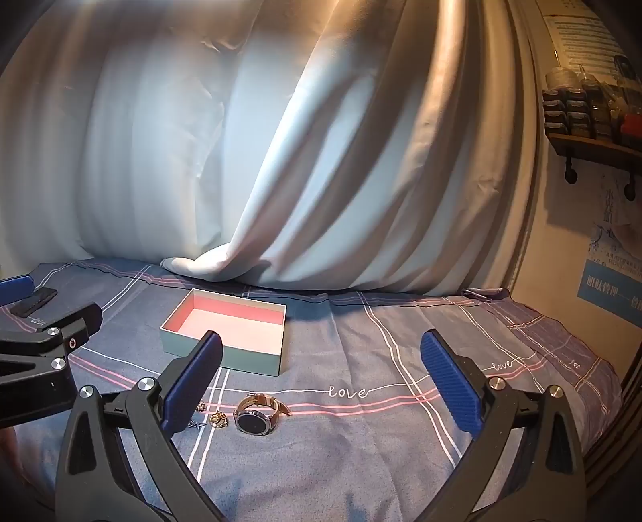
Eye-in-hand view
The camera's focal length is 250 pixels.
what depth is the spot at 490,352 at
A rough figure will do.
18 inches
How far is the spot at 384,298 from where the picture was taken? A rough figure will do.
26 inches
please estimate depth for the spot at 260,241
A rough figure will do.
19 inches
Please report the distance between the lens and the spot at 157,220. A rough figure will do.
20 inches
Estimate the distance from the camera to the spot at 122,275. A rough figure will do.
20 inches
